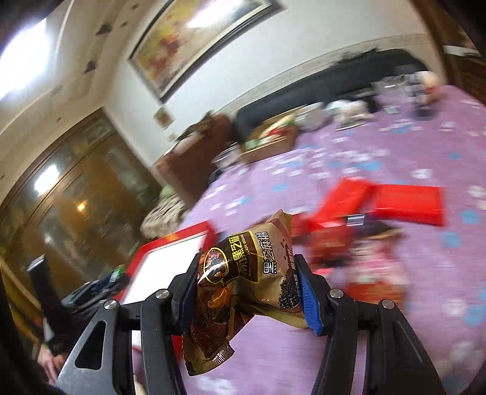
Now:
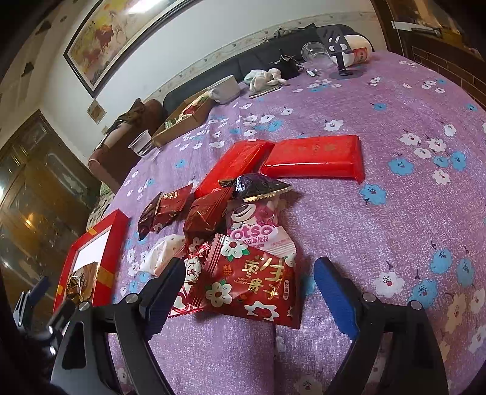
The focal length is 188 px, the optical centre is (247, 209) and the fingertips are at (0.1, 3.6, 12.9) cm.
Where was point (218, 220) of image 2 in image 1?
[342, 252]
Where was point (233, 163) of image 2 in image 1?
[344, 199]
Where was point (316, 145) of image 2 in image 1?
[412, 193]
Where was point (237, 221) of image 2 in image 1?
[356, 254]
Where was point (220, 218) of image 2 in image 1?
[343, 251]
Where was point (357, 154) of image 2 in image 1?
[441, 205]
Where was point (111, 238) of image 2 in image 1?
[202, 248]
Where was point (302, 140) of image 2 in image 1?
[401, 186]
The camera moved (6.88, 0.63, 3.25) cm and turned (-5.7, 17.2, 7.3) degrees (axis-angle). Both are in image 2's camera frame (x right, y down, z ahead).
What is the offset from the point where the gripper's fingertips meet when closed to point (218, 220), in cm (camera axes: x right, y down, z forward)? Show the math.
Match in image 1: (342, 252)
Lens distortion: too large to triangulate
Depth ≈ 15.6 cm
Right of the camera = (x - centre x) × depth / focal length = (218 - 247) × 15.6 / 188 = -2.4 cm
Down from the camera = (y - centre y) × depth / focal length = (220 - 209) × 15.6 / 188 = 0.9 cm
Offset = (right, down, depth) - fingertips = (-2.4, 0.9, 15.6) - (0.1, 3.6, 12.9) = (-2.5, -2.7, 2.7) cm
Would closing now pinch that exact spot? no
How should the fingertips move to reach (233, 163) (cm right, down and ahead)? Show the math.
Match in image 1: (344, 199)
Lens distortion: too large to triangulate
Depth ≈ 21.9 cm
Right of the camera ≈ -1.8 cm
Down from the camera ≈ -5.5 cm
Offset = (right, down, depth) - fingertips = (-1.8, -5.5, 21.9) - (0.1, 3.6, 12.9) = (-1.9, -9.1, 9.0) cm
Would closing now pinch that exact spot? no
